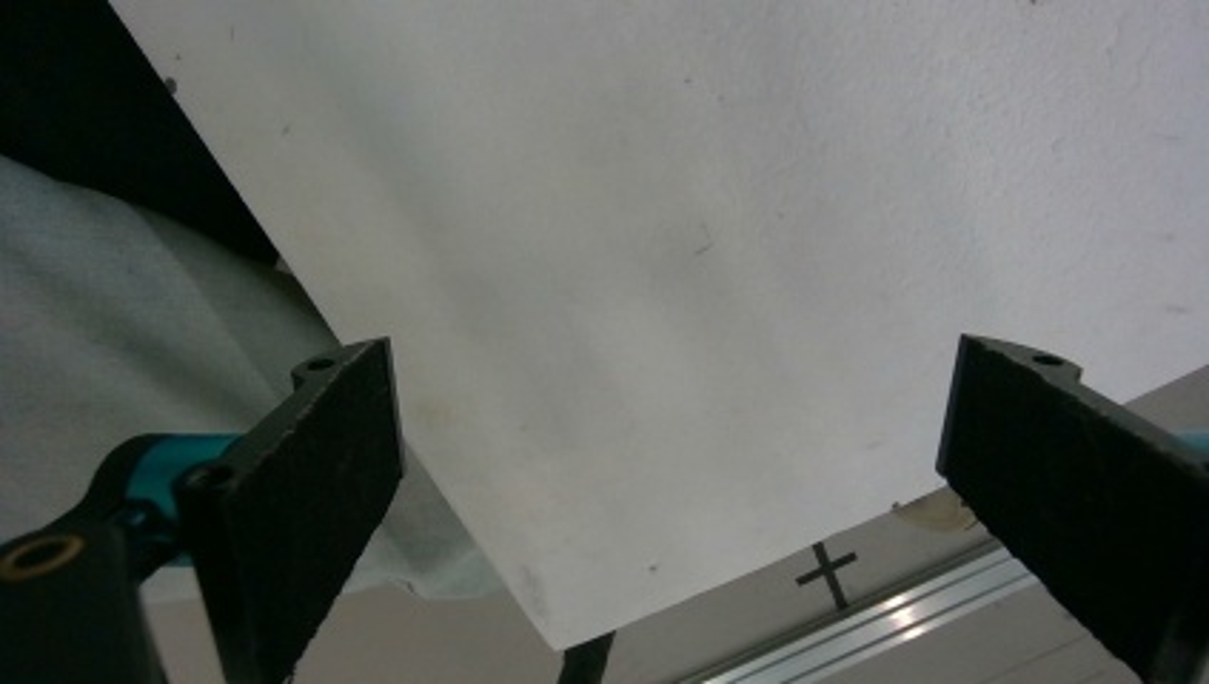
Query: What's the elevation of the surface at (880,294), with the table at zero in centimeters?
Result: 0.0
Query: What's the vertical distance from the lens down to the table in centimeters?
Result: 16.2
